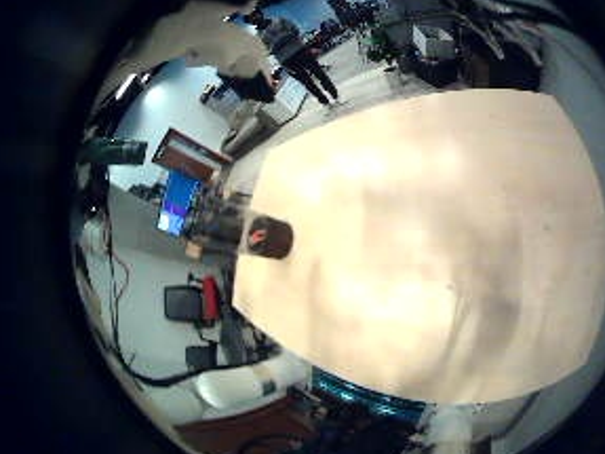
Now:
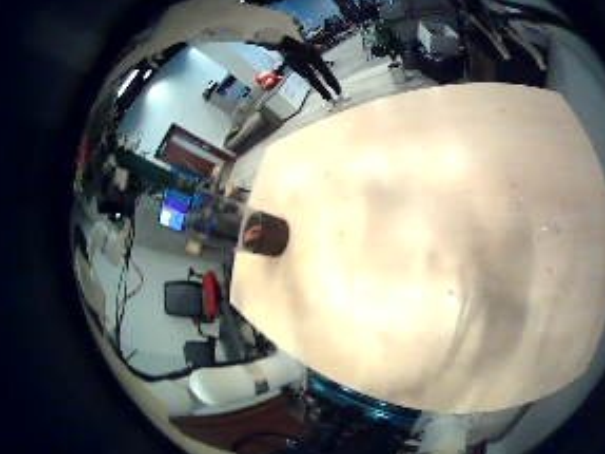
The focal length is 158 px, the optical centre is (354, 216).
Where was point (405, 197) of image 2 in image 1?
[404, 200]
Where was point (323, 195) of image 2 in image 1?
[325, 199]
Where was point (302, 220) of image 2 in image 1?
[303, 223]
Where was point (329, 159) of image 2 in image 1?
[330, 164]
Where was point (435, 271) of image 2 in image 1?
[432, 271]
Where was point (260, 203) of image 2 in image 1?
[262, 207]
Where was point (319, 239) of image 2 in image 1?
[322, 242]
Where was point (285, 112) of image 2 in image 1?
[282, 117]
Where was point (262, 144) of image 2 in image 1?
[259, 149]
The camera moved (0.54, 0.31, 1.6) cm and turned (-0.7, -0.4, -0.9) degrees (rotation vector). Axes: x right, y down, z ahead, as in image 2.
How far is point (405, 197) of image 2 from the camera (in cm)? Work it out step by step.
Same point in image 1: (404, 200)
Lens distortion: small
With the camera's turn undone = (404, 200) rotated by (0.7, 0.4, 0.9) degrees = (406, 199)
Disparity in y = 199 - 197 = 2 px, too small to triangulate
Estimated depth ~ 29.8 cm
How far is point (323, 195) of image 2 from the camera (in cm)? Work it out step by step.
Same point in image 1: (325, 199)
Lens distortion: small
With the camera's turn undone = (325, 199) rotated by (0.7, 0.4, 0.9) degrees = (326, 197)
Disparity in x = 326 - 323 = 3 px, too small to triangulate
Estimated depth ~ 40.7 cm
